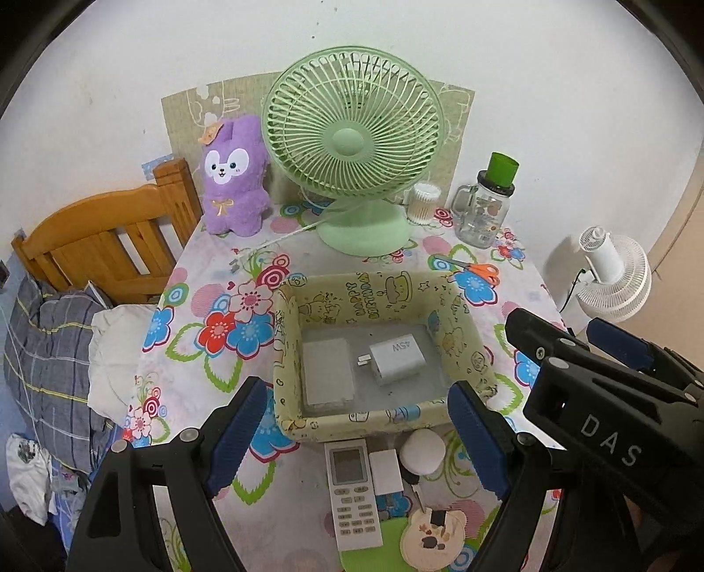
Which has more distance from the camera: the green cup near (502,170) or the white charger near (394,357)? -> the green cup
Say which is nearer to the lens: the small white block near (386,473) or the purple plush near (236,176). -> the small white block
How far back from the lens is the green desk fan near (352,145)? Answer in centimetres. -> 25.5 cm
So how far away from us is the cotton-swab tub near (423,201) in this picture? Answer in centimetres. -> 47.3 cm
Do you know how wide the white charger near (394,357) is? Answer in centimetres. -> 6.0 cm
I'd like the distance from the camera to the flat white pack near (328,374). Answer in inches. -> 11.1 in
